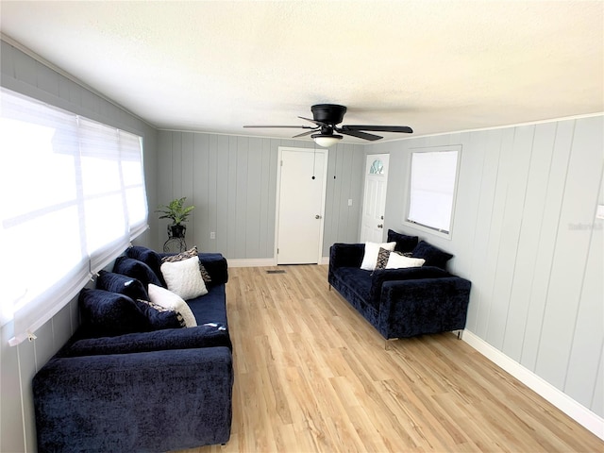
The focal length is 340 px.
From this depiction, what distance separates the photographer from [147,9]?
1.23m

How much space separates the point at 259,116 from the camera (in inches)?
138

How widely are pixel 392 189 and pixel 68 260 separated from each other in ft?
13.9

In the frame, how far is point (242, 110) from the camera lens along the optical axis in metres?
3.22

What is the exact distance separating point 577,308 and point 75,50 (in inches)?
142

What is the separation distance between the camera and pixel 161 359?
189 cm

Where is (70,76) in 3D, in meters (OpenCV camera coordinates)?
(-1.47, -0.95, 2.18)

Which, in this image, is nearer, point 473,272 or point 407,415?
point 407,415

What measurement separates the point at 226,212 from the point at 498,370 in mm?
4242

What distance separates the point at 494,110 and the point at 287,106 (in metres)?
1.60

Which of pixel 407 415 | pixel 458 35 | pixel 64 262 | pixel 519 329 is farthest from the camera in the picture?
pixel 519 329

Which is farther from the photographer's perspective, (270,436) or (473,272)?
(473,272)

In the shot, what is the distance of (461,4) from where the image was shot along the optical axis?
1068 mm

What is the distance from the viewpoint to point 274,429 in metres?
2.31

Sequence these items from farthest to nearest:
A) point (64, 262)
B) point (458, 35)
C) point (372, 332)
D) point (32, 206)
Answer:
point (372, 332), point (64, 262), point (32, 206), point (458, 35)

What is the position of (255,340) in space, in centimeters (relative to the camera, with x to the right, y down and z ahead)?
(-47, 114, 346)

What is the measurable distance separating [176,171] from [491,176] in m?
4.30

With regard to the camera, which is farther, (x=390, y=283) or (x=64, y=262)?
(x=390, y=283)

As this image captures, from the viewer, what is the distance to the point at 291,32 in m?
1.36

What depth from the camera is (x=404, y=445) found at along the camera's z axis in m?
2.22

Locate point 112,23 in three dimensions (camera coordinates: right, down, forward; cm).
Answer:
(-75, -80, 136)

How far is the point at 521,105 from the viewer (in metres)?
2.36

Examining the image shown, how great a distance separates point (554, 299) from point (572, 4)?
2.44 meters
